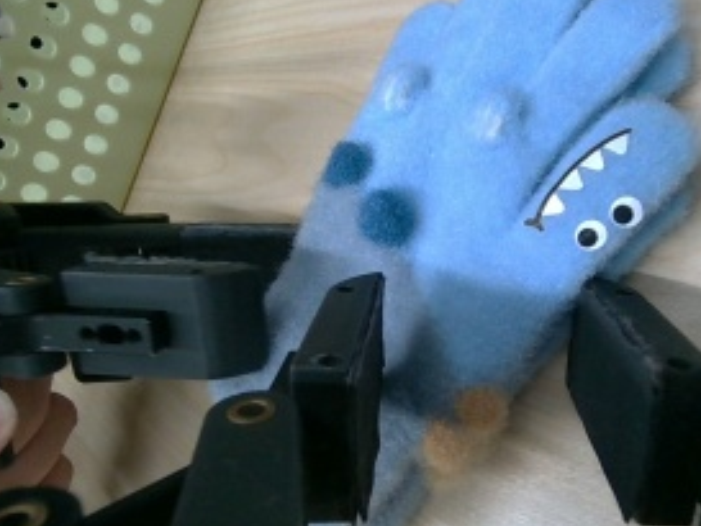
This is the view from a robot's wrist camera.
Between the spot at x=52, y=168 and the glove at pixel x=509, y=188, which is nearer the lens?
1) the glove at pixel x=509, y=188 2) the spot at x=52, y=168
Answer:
1
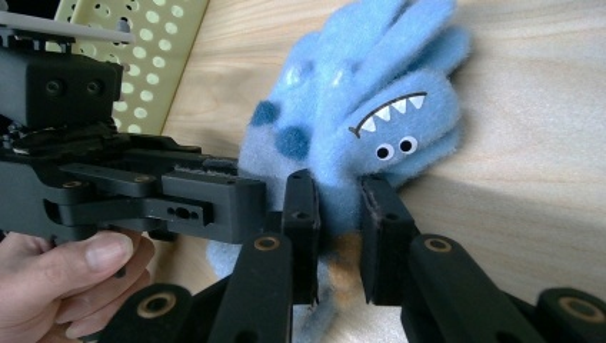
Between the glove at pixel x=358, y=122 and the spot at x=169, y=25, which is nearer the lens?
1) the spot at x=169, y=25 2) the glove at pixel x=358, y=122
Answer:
2
